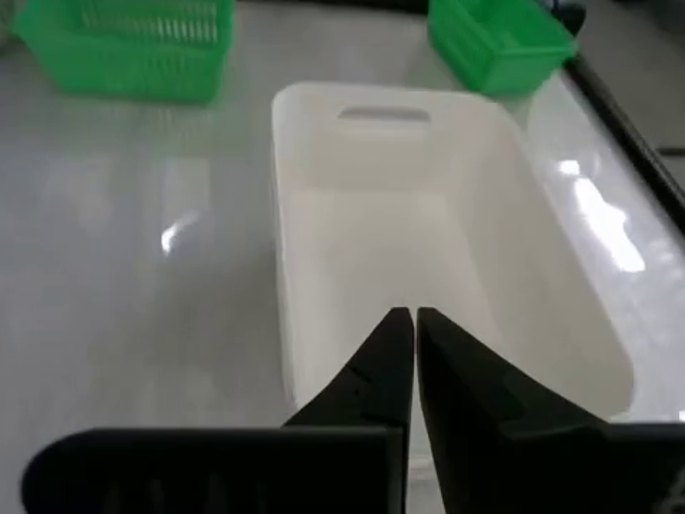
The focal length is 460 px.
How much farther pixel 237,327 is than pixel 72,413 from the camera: 4 centimetres.
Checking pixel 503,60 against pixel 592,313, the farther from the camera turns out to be pixel 503,60.
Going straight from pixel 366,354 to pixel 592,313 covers 17 centimetres.
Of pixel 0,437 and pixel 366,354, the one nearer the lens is pixel 366,354.
